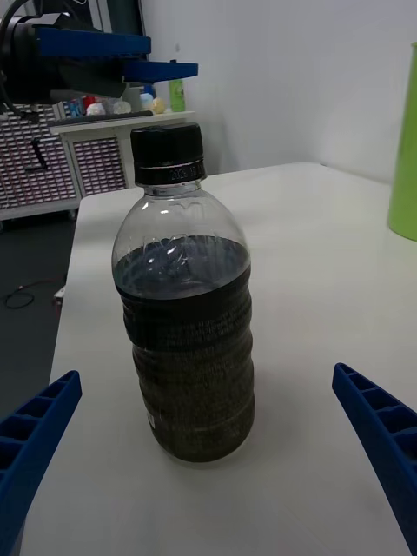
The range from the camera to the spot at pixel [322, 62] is 30.9 in.
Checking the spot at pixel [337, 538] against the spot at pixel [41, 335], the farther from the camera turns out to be the spot at pixel [41, 335].
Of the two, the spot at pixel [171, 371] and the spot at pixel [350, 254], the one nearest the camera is the spot at pixel [171, 371].
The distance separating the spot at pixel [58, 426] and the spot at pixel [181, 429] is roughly 3.3 in.
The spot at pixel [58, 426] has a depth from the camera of 4.8 in.
